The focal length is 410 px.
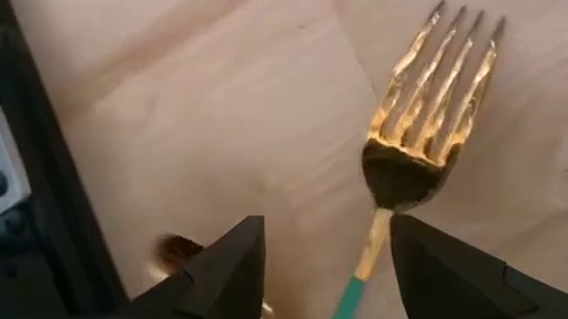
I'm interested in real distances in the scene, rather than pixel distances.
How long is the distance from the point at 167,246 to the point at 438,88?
107 millimetres

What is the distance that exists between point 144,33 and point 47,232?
0.077 metres

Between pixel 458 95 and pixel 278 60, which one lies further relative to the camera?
pixel 278 60

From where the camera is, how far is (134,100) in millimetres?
152

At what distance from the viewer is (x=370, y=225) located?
0.124 meters

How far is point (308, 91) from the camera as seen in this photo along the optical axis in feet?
0.417

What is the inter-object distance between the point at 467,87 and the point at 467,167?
0.071 feet

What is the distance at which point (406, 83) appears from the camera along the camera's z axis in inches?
4.51

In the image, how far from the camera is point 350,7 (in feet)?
0.393

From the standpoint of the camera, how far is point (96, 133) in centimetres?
16.1

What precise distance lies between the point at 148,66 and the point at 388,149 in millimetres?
90

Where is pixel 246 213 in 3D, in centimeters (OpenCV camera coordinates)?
(-1.2, 1.8, 14.0)

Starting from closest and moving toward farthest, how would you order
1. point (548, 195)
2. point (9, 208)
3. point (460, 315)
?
point (460, 315) → point (548, 195) → point (9, 208)

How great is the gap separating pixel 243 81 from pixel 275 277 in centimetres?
6.6

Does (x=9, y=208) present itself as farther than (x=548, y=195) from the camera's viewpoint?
Yes

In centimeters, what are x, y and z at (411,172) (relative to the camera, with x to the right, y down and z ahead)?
(3.5, 0.4, 11.1)

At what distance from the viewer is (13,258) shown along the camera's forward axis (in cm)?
12.7

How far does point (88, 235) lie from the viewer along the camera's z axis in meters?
0.159

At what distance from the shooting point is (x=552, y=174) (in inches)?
4.13

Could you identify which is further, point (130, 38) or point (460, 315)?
point (130, 38)

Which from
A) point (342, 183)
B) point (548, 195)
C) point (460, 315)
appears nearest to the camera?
point (460, 315)

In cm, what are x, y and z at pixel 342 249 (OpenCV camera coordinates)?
(1.8, 2.8, 12.8)
